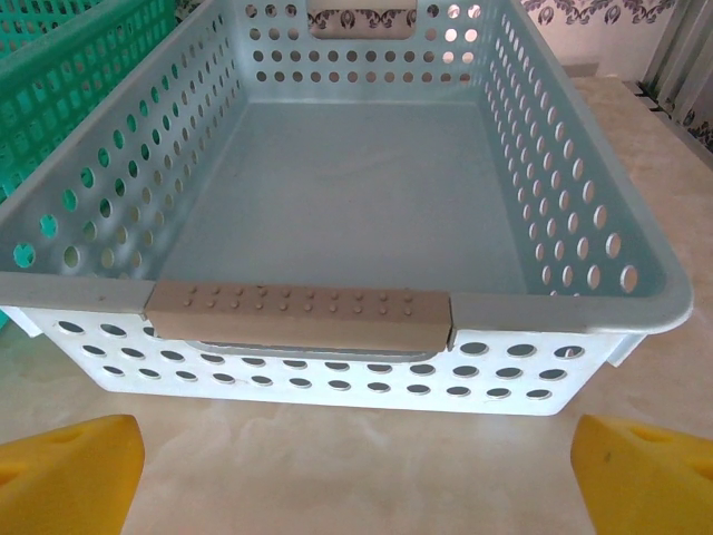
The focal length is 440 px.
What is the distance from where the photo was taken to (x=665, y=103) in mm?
410

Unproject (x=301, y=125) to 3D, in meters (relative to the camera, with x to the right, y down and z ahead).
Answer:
(-0.043, -0.113, 0.336)

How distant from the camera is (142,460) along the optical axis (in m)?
0.094

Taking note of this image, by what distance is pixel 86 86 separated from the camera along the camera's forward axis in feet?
0.703

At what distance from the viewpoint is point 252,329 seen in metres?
0.115

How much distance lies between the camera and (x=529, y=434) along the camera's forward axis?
0.567ft

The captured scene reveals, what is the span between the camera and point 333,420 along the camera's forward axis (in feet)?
0.585

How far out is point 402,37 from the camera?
12.91 inches

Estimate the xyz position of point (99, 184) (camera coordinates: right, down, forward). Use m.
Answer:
(-0.108, -0.037, 0.183)

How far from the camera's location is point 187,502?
158 mm

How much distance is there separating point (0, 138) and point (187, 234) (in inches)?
3.69

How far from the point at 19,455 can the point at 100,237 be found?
13.2 centimetres

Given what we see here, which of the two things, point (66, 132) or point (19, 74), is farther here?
point (66, 132)

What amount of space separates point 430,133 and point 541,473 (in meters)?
0.241

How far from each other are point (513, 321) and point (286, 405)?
11.0 centimetres

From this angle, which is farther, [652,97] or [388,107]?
[652,97]

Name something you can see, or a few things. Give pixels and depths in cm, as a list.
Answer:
- light blue basket [557,317]: 10.9 cm
- teal basket [68,78]: 20.0 cm
